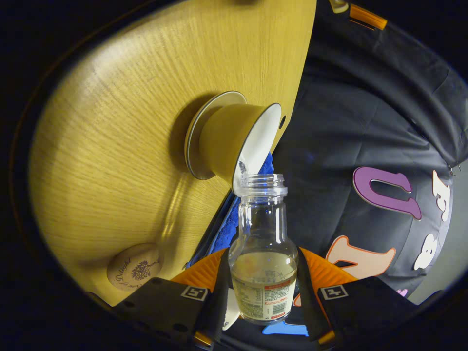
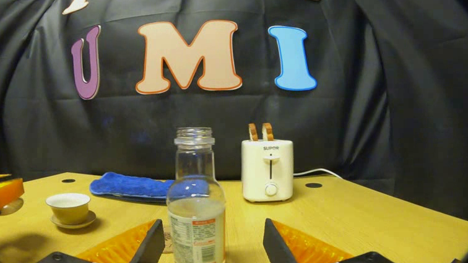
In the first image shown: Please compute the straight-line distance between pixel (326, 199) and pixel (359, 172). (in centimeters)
18.7

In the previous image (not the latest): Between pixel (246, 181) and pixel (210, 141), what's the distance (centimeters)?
4.2

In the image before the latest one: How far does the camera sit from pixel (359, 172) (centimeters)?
46.1

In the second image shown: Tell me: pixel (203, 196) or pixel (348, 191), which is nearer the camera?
pixel (203, 196)

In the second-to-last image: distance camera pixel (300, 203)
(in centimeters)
52.6

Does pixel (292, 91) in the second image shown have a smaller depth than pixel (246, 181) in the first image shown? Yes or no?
no

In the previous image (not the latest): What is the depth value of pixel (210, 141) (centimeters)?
10.7

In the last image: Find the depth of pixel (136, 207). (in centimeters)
41.2

